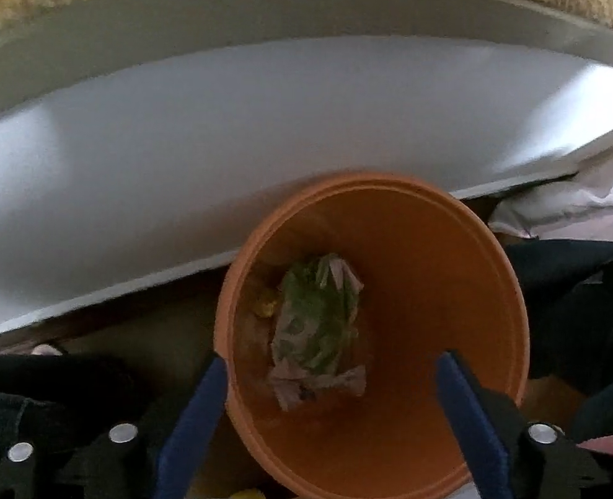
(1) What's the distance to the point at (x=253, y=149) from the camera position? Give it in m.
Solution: About 0.188 m
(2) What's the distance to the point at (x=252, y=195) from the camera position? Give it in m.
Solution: About 0.258 m
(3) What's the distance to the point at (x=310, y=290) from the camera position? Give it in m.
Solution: About 0.406 m
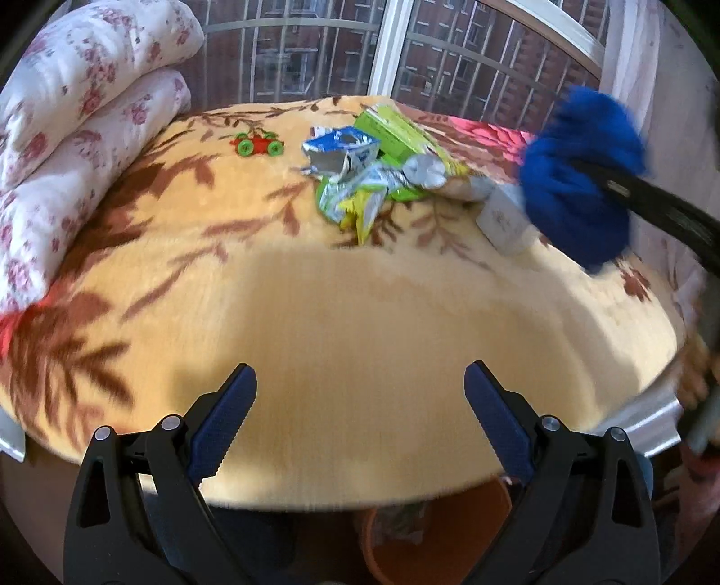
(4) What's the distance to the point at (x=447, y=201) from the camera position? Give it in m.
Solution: About 0.335 m
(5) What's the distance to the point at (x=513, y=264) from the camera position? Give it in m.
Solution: About 0.281 m
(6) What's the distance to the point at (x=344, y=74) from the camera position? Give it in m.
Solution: About 0.579 m
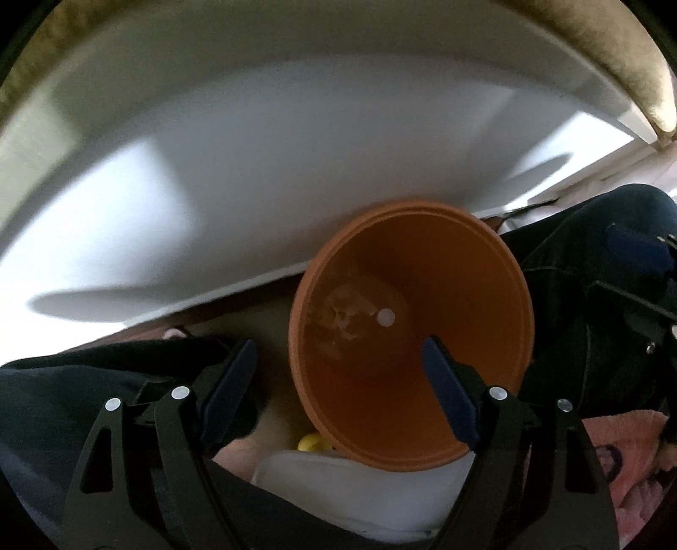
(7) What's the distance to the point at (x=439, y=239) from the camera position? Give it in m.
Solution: About 0.257 m
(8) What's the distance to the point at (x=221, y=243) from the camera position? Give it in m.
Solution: About 0.184 m
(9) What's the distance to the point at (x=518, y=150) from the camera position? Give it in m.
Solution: About 0.161 m
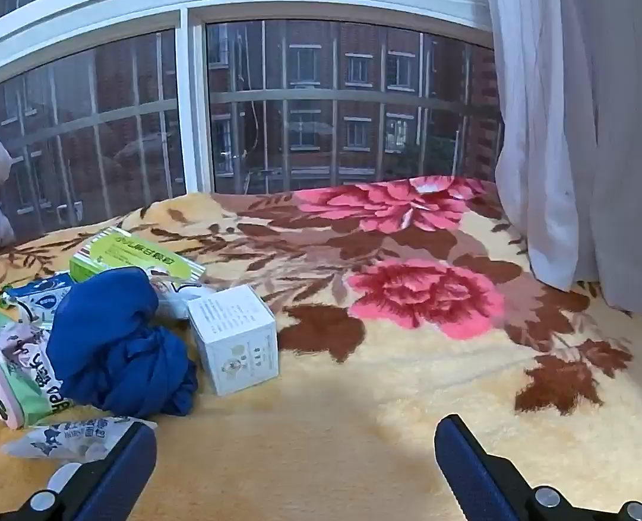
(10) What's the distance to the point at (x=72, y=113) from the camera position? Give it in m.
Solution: About 0.672 m
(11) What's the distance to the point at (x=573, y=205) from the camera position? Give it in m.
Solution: About 0.467 m
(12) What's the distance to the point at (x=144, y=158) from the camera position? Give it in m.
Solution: About 0.759 m
